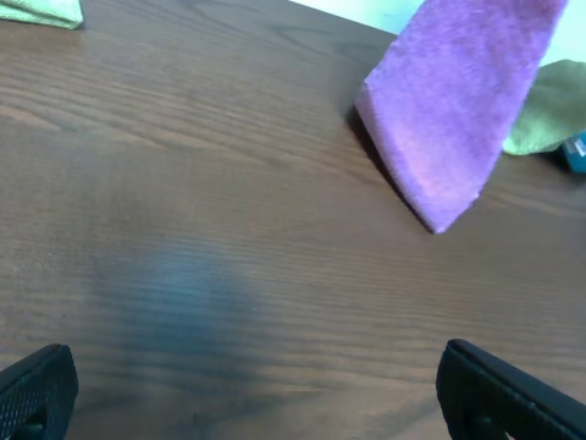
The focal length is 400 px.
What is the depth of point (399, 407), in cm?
24.2
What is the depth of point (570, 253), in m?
0.408
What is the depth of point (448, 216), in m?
0.353
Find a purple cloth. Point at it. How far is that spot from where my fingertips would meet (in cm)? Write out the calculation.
Where the fingertips would meet: at (245, 361), depth ≈ 9.5 cm
Purple cloth: at (448, 83), depth ≈ 33.9 cm
Ahead = object depth − fingertip depth = 33.9 − 9.5 = 24.4 cm
Right of the fingertips ≈ 17.2 cm
Down from the fingertips ≈ -15.2 cm
Straight-line distance = √(ahead² + right² + down²) = √(24.4² + 17.2² + (-15.2)²) = 33.5 cm
